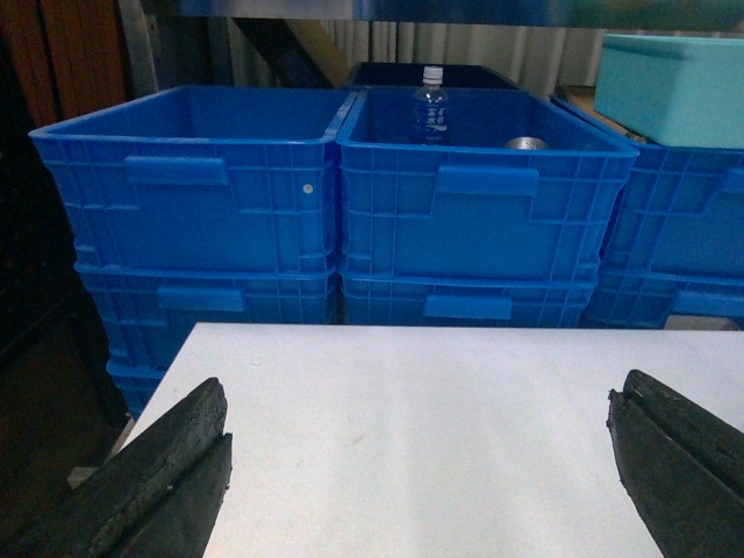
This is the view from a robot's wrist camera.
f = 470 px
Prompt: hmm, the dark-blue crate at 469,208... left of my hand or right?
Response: right

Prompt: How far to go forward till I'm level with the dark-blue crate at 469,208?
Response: 411 millimeters

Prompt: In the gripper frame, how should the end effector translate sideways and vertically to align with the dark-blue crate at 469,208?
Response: 89 millimeters right, then 116 millimeters down

